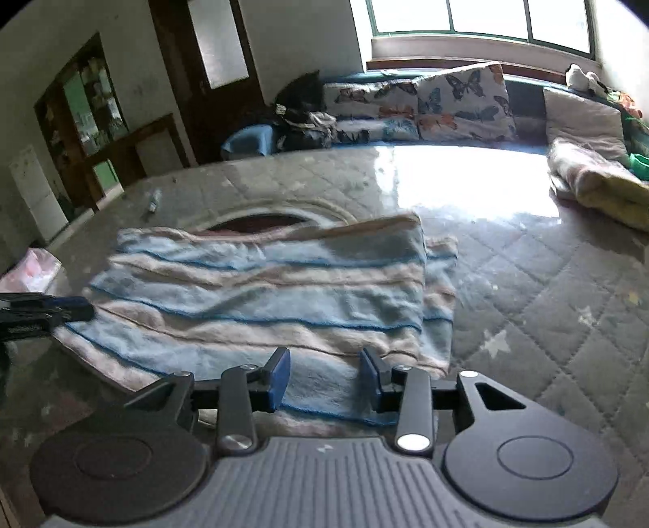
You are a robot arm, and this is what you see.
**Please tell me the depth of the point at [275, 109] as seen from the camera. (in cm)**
151 cm

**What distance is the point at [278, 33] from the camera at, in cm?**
159 cm

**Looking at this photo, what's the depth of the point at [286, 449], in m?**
0.06 m

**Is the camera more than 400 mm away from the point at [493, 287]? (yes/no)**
no

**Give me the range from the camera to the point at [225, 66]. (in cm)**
223 cm

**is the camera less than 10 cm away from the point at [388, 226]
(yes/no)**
no

